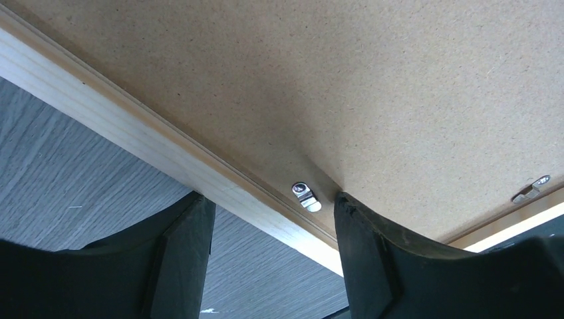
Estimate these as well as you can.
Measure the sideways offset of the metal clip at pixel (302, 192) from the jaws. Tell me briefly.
Roughly 1.4 cm to the right.
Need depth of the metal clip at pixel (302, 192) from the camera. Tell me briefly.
Close to 14.6 cm.
